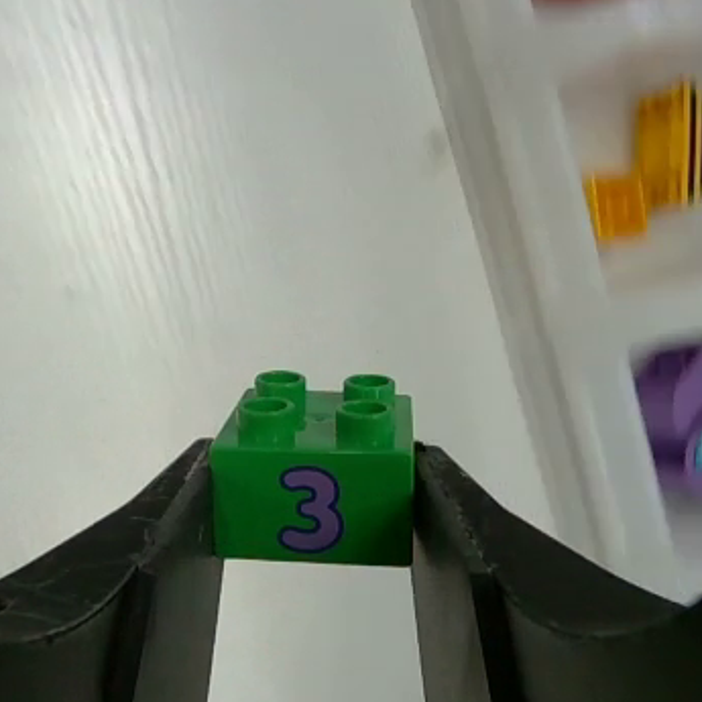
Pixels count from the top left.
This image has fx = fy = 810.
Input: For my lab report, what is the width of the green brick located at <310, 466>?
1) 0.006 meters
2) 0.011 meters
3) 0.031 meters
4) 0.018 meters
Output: 3
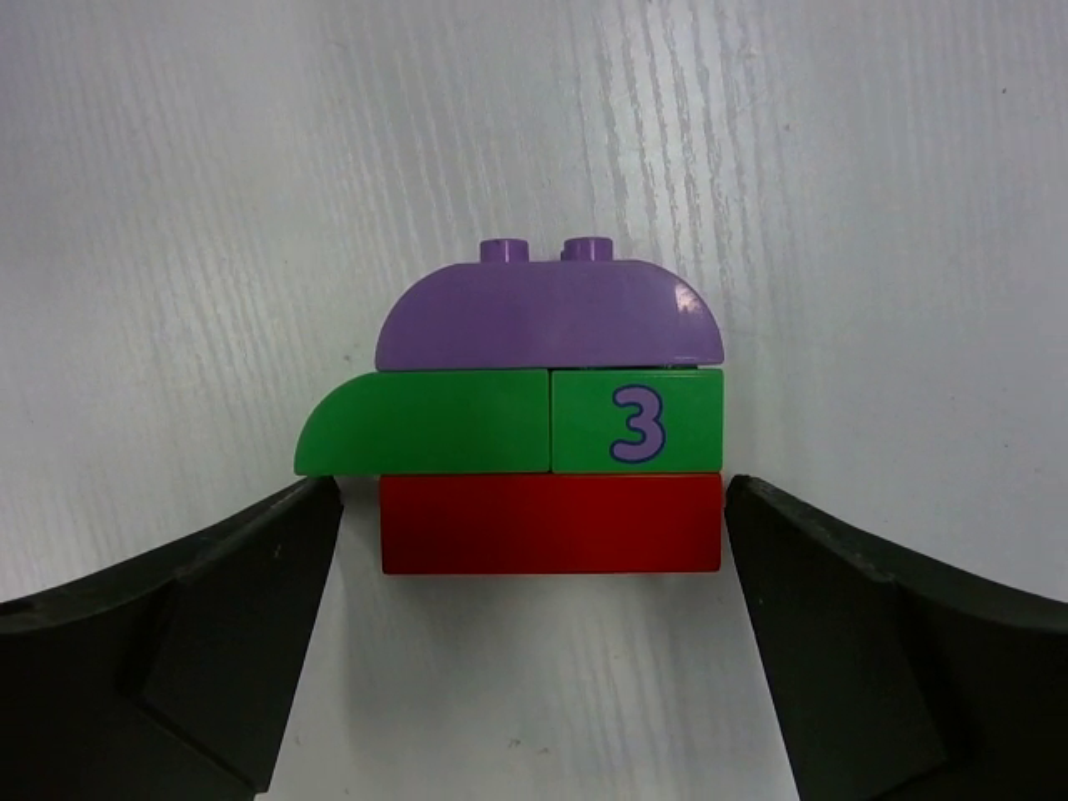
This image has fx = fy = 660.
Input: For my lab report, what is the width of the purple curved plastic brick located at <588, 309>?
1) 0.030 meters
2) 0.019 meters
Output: 2
